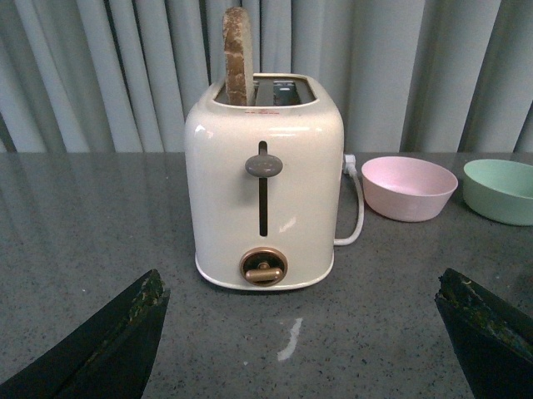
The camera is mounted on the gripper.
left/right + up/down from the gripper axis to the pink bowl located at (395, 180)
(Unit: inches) right 7.1 inches and down 5.6 inches
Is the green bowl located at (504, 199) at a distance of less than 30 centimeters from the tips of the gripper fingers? no
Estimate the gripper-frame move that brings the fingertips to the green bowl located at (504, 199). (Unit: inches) right 10.7 inches, down 4.7 inches and forward 10.3 inches
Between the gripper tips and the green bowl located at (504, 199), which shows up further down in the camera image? the gripper tips
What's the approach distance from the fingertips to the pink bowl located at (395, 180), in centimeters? 35.9 centimeters
